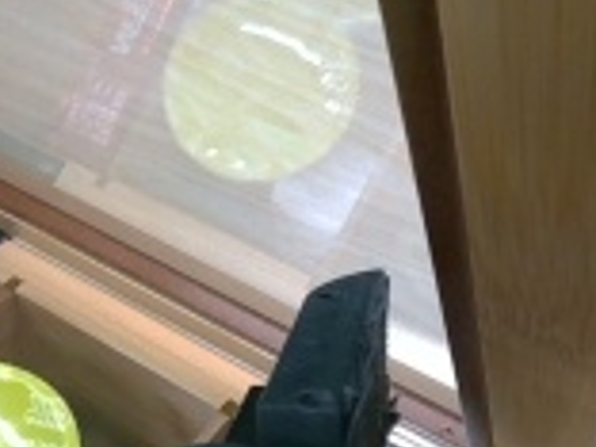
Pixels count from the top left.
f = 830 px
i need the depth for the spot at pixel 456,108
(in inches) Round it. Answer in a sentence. It's about 3 inches away.
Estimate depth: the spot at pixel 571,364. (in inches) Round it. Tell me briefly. About 4 inches.
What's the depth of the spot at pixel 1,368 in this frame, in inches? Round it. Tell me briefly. Roughly 8 inches.
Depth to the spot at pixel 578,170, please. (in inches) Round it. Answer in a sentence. That's 3 inches.
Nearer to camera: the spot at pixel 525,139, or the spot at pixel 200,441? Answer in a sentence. The spot at pixel 525,139 is closer to the camera.
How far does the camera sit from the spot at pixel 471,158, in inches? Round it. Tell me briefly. Depth: 3 inches.
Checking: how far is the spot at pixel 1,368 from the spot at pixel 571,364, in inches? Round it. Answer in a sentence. The distance is about 6 inches.
